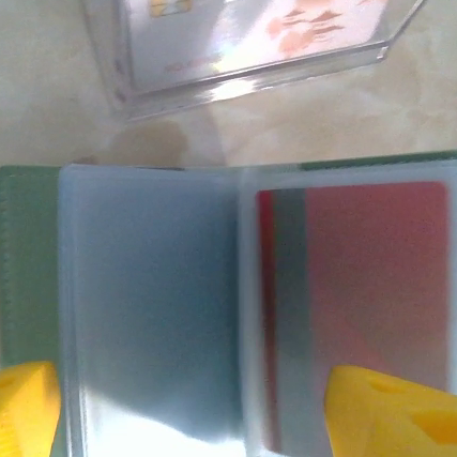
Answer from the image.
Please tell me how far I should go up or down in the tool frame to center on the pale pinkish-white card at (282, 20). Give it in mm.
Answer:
The up/down offset of the pale pinkish-white card at (282, 20) from the tool axis, in the gripper frame, is 74mm up.
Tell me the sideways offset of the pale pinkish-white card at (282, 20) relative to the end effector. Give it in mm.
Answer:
Laterally, the pale pinkish-white card at (282, 20) lies away from the gripper tips by 27mm to the right.
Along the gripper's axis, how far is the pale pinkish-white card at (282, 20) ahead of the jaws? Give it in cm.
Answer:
The approach-axis offset between the TCP and the pale pinkish-white card at (282, 20) is 7.1cm.
